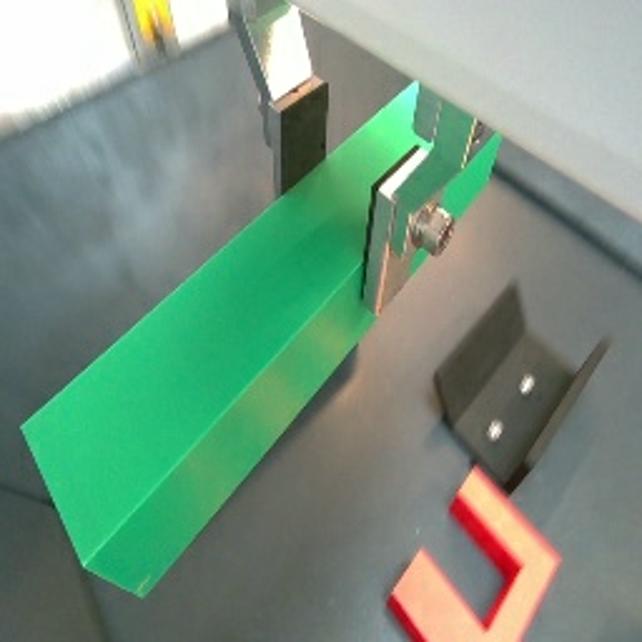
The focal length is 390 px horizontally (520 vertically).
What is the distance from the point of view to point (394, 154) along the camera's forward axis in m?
0.178

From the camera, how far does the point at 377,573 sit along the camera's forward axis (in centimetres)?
28.6

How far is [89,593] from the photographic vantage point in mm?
280

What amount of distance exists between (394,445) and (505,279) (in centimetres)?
19.6

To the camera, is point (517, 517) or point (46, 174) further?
point (46, 174)

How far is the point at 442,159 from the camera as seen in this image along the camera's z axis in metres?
0.120

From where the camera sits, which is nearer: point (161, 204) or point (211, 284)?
point (211, 284)

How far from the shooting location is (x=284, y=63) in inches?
5.56

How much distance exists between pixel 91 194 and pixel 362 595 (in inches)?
12.32

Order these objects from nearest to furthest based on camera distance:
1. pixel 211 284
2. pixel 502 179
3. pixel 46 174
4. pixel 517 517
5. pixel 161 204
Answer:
pixel 211 284 < pixel 517 517 < pixel 46 174 < pixel 161 204 < pixel 502 179

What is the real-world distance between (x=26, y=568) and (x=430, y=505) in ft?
0.954

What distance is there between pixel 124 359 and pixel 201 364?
25mm

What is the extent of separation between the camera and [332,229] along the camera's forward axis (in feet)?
0.508

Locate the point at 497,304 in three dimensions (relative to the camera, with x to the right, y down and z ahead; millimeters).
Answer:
(167, -13, 354)

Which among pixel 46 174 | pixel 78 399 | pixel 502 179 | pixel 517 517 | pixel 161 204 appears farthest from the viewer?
pixel 502 179

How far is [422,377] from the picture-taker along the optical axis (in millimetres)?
363

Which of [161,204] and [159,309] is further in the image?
[161,204]

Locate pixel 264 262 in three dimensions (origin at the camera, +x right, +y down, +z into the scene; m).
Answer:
(-0.018, -0.017, 0.146)

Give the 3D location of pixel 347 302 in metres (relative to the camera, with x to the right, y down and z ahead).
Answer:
(0.013, -0.006, 0.150)

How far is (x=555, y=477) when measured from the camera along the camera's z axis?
1.041 ft

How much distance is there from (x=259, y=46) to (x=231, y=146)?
9.82 inches

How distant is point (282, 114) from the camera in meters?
0.146

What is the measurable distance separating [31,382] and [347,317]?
27.4cm
